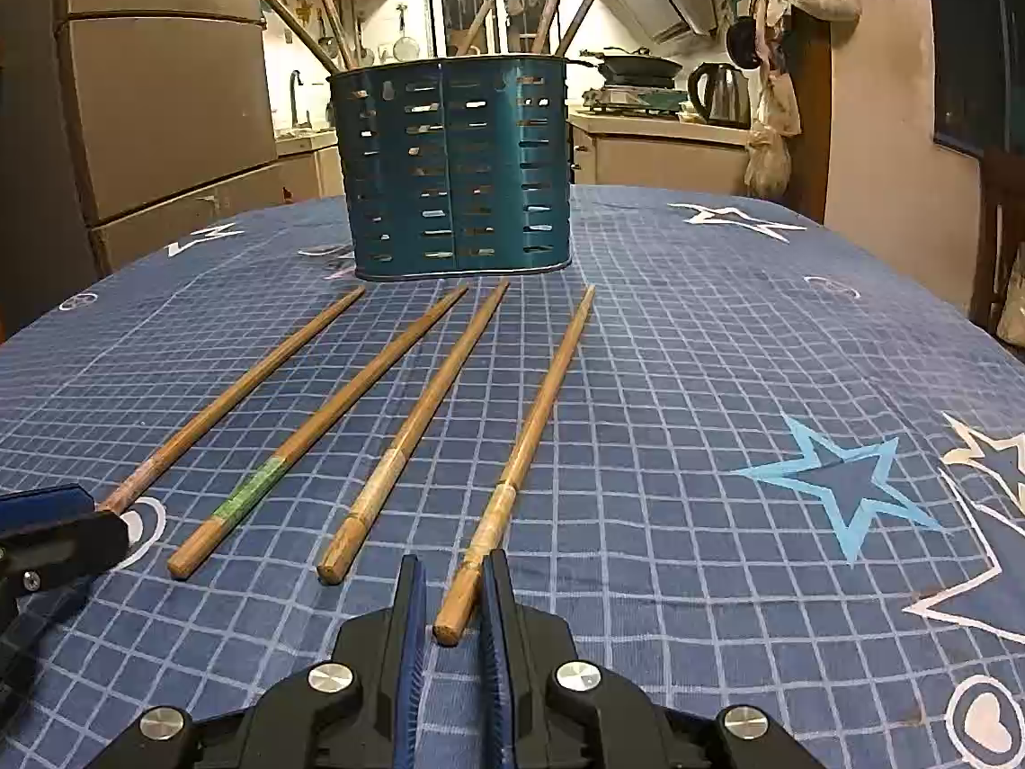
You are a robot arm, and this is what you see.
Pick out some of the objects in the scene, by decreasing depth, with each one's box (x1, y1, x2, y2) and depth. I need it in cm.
- gas stove: [583, 85, 689, 117], 171.0 cm
- electric kettle: [687, 63, 750, 128], 128.6 cm
- white plastic bag: [744, 123, 791, 201], 110.5 cm
- teal metal basket: [331, 55, 571, 281], 30.9 cm
- wooden chopstick: [100, 285, 366, 514], 19.5 cm
- wooden chopstick: [168, 286, 467, 579], 16.4 cm
- wooden chopstick: [317, 281, 509, 585], 13.8 cm
- wooden chopstick: [432, 285, 594, 646], 12.3 cm

